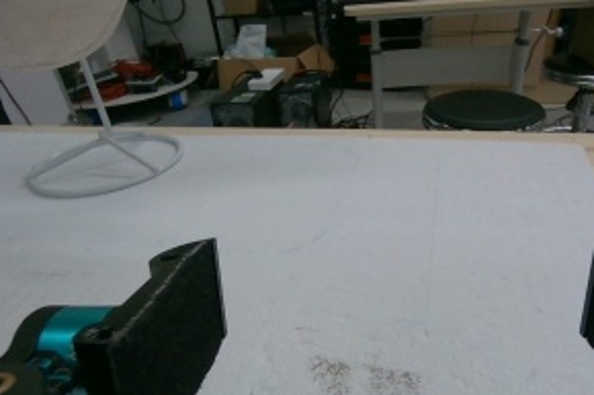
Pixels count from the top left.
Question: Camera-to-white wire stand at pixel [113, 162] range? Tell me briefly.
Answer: About 43.5 centimeters from the camera.

